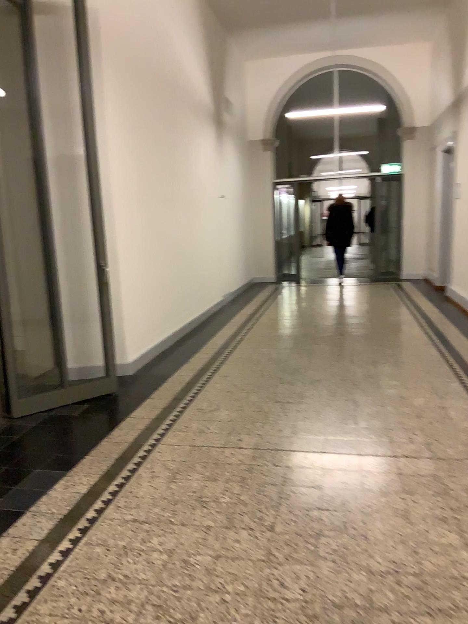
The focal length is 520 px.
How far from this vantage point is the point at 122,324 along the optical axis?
4379 millimetres

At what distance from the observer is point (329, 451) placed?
307cm

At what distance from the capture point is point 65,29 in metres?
4.21

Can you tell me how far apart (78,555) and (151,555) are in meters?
0.32

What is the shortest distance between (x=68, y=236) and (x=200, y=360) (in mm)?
1604

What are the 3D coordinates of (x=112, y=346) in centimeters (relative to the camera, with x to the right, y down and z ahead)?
(-99, 34, 425)

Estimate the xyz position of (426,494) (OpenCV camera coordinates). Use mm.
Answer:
(954, 935, 2557)

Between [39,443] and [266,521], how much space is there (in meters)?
1.62

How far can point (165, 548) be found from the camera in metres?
2.19

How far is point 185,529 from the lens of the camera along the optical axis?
7.64ft

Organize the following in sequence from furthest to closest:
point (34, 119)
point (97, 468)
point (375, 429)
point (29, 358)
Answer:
point (29, 358) > point (34, 119) > point (375, 429) > point (97, 468)

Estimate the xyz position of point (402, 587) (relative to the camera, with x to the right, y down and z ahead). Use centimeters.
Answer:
(63, 105, 192)

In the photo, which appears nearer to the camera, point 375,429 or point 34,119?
point 375,429

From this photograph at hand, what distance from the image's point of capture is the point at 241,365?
4605 millimetres

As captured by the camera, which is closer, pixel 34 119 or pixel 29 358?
pixel 34 119

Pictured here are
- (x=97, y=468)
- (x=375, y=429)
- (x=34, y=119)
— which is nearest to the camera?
(x=97, y=468)

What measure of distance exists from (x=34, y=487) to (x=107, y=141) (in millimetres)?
2857

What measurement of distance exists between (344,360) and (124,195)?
7.95 feet

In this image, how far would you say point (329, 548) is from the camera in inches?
84.6

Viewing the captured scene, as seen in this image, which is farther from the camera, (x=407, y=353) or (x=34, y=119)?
(x=407, y=353)

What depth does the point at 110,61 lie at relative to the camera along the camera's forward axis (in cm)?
438

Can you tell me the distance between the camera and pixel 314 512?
7.97ft

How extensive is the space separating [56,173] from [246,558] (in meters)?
3.52
